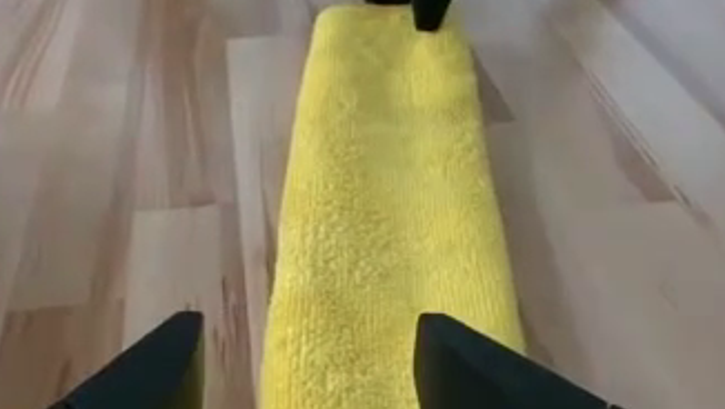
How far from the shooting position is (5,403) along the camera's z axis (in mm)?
217

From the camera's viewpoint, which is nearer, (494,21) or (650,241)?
(650,241)

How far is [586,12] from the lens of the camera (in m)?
0.440

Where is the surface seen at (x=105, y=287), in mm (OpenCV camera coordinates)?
(-96, 31, 258)

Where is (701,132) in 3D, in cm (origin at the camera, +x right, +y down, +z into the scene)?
(15.1, -3.2, 35.1)

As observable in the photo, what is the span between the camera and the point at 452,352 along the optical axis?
3.62 inches

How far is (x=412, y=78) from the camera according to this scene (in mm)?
347

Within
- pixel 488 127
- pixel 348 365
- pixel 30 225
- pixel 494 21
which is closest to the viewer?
pixel 348 365

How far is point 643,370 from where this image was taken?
0.245 m

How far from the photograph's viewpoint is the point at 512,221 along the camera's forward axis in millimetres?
298

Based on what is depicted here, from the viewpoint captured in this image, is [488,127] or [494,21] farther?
[494,21]

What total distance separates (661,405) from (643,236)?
0.259 feet

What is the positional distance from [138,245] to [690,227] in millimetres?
215

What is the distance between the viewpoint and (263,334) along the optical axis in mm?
246

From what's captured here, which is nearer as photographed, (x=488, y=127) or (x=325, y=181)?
(x=325, y=181)

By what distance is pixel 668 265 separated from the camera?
282mm

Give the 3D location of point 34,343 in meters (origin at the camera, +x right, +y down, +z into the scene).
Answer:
(-0.114, 0.049, 0.236)

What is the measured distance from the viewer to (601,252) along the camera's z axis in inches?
11.28

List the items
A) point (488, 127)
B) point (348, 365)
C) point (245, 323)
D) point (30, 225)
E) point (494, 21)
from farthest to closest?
point (494, 21)
point (488, 127)
point (30, 225)
point (245, 323)
point (348, 365)

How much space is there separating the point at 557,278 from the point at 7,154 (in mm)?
245

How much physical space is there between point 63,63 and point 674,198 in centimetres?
30.8

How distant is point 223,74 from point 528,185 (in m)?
0.167

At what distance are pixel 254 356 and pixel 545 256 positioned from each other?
11.7cm
